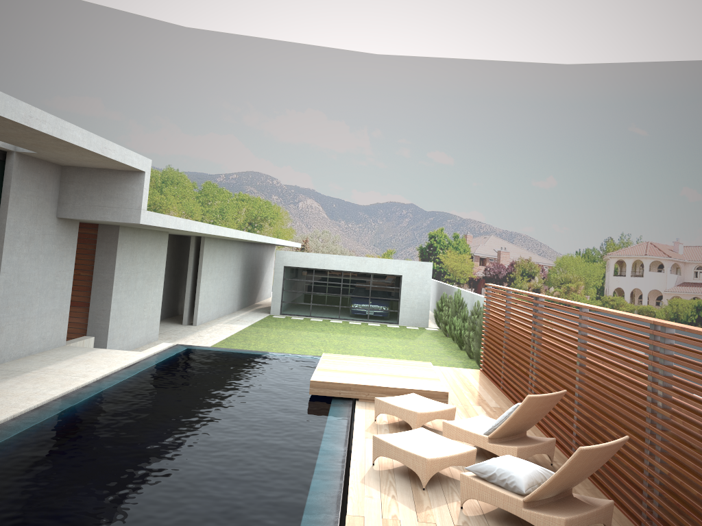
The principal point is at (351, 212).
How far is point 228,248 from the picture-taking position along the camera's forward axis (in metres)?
23.9

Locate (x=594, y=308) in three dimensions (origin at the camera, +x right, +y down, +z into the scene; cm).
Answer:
(256, 102, 638)

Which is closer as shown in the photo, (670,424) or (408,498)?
(670,424)

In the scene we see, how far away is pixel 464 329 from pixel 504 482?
14.8 metres

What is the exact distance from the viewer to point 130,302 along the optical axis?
14.3m

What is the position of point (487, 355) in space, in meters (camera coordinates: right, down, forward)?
(2.64, 2.78, 11.72)

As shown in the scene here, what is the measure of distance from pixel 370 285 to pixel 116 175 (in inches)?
658

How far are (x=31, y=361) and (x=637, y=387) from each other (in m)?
8.79

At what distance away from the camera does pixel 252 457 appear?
605 cm

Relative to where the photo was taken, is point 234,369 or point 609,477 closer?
point 609,477

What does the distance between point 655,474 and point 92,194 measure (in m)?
9.39

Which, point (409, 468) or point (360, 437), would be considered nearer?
point (409, 468)

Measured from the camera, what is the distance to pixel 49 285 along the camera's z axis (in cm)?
1058

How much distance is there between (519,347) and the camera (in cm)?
931

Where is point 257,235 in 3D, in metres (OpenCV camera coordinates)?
(-3.36, 0.83, 21.73)

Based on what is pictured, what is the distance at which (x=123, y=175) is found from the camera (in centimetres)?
1066

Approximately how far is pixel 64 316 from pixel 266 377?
4201 mm

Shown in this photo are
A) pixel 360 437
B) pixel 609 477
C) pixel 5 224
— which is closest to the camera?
pixel 609 477

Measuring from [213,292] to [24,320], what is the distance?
12247 mm

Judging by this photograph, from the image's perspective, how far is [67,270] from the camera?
36.7 feet

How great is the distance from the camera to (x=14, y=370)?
8.94 meters

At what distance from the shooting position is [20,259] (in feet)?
31.7

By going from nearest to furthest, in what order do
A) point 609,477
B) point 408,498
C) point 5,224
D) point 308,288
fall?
point 408,498 < point 609,477 < point 5,224 < point 308,288
